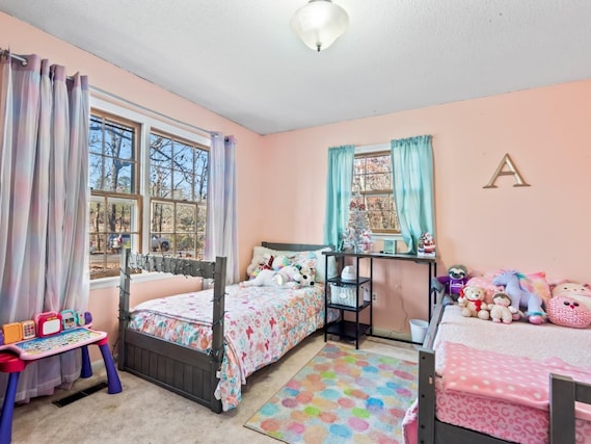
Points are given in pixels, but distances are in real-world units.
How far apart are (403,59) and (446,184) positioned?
4.65ft

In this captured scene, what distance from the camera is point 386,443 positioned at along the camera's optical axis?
67.4 inches

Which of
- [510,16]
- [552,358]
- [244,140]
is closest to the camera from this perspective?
[552,358]

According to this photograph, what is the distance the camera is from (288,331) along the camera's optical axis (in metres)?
2.69

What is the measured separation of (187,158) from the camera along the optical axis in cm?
330

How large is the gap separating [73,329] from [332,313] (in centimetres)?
250

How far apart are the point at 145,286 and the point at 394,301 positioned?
261cm

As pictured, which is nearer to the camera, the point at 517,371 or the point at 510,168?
the point at 517,371

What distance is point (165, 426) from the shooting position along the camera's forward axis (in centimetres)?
180

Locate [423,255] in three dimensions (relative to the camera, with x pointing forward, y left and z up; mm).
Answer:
(3129, -1297, -339)

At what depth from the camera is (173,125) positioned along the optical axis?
10.2 feet

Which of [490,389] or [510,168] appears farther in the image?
[510,168]

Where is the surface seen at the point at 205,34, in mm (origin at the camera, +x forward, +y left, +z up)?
(2105, 633, 1304)

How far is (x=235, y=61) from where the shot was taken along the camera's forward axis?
245 centimetres

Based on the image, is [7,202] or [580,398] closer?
[580,398]

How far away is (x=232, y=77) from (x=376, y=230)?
7.38 feet

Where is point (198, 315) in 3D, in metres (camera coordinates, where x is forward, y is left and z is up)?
(2.23, 0.72, -0.69)

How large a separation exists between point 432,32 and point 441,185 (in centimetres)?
161

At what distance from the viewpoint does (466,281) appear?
2937 millimetres

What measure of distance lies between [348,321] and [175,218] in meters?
2.35

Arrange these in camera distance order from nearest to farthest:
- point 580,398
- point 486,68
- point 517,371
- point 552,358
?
1. point 580,398
2. point 517,371
3. point 552,358
4. point 486,68

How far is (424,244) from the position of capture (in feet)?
10.4

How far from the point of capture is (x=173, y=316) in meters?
2.23
